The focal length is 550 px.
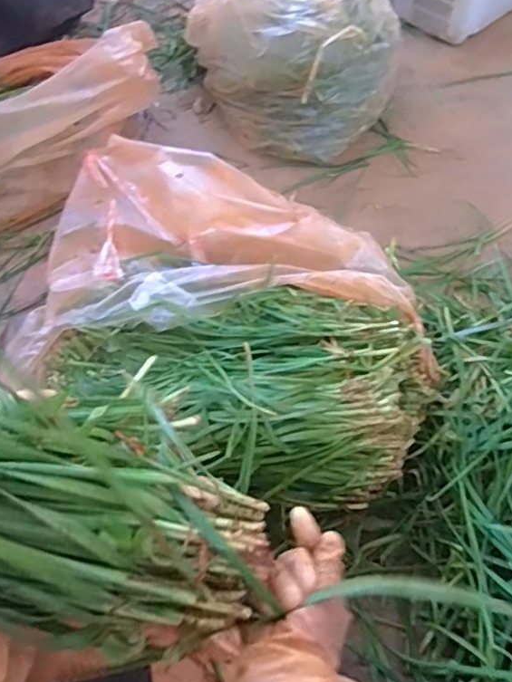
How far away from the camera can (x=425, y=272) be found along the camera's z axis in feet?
3.387

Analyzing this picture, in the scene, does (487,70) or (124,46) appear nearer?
(124,46)

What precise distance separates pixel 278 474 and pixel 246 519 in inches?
13.01

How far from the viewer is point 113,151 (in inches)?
41.37

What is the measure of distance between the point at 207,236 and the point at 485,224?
558 millimetres

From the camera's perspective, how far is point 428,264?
3.422ft

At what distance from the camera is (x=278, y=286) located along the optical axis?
870 millimetres

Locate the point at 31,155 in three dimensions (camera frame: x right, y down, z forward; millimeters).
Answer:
(-457, -379, 1098)

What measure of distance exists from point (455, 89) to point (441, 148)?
0.205m

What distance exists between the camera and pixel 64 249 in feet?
3.300

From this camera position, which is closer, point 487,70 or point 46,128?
point 46,128

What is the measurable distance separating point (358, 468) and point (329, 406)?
0.093 metres

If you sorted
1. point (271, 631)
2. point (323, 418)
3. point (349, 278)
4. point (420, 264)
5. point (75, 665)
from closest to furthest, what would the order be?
1. point (271, 631)
2. point (75, 665)
3. point (323, 418)
4. point (349, 278)
5. point (420, 264)

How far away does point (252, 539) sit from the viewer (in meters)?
0.398

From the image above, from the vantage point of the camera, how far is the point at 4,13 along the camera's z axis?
120.9 cm

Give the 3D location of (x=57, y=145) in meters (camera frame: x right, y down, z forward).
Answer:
(-0.408, -0.404, 1.109)

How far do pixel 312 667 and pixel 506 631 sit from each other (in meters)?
0.438

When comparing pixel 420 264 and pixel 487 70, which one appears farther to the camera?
pixel 487 70

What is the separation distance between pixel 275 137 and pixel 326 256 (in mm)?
399

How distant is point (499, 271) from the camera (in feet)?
3.360

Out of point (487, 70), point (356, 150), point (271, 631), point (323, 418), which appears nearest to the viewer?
point (271, 631)

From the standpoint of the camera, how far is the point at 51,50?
121.0cm

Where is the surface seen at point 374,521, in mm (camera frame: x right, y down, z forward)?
(169, 253, 814)
